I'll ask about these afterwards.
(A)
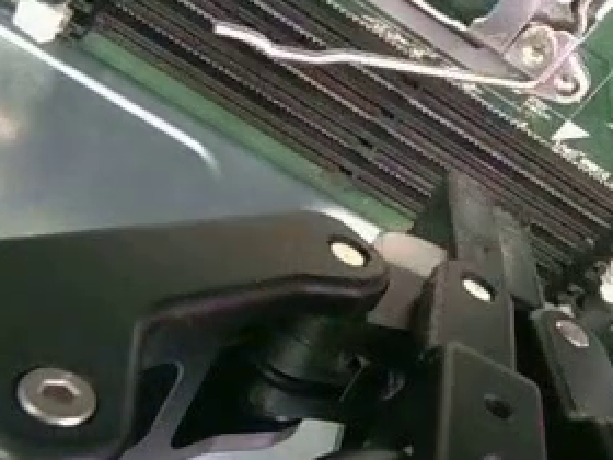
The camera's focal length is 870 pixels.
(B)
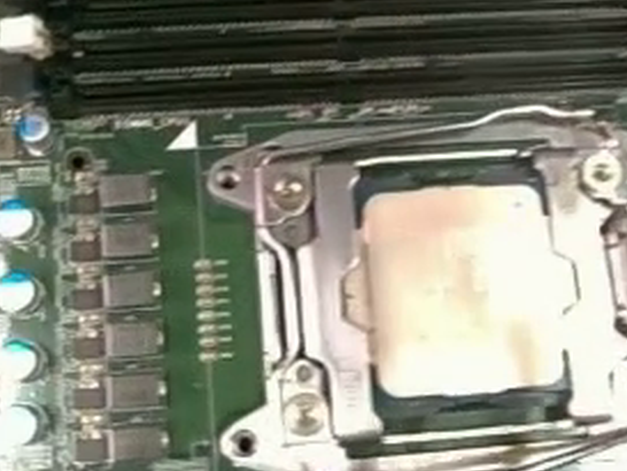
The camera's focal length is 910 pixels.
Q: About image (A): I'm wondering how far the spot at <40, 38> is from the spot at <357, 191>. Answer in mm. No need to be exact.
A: 83 mm
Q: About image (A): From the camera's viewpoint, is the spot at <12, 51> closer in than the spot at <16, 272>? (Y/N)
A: N
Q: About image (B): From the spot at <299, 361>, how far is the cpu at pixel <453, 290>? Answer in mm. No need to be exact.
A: It's about 36 mm.
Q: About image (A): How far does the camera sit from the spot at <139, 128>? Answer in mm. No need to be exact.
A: Estimated at 221 mm.
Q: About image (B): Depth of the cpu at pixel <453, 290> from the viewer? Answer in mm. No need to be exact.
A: Looks like 193 mm.
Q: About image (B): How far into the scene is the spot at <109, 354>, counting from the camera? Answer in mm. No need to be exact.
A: Roughly 189 mm from the viewpoint.
